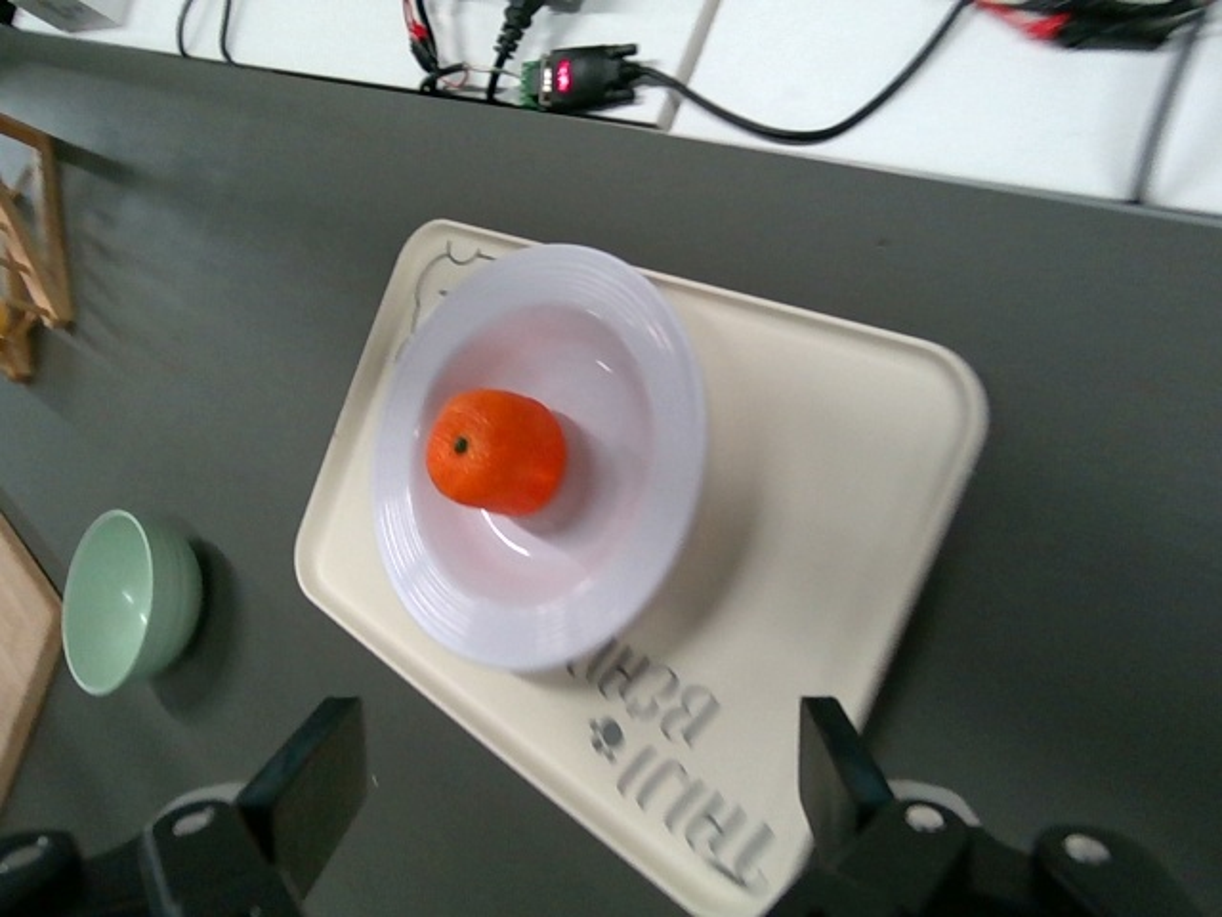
Quick check: width of the orange?
~7.1 cm
How far away does the orange sit from the point where this was shot?
~36.2 cm
Which lies at a shorter distance from the camera: the white plate or the cream tray?
The cream tray
